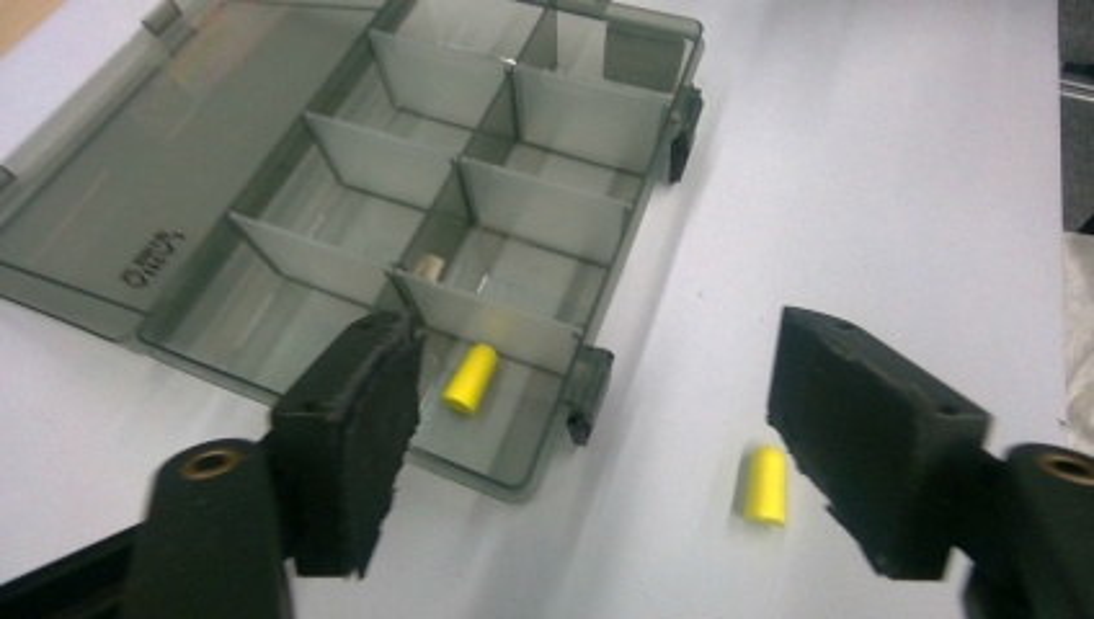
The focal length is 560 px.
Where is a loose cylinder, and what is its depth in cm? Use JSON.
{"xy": [767, 486], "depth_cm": 17.7}
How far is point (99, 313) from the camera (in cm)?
20.3
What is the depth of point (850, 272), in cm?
22.2
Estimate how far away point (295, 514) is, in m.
0.069
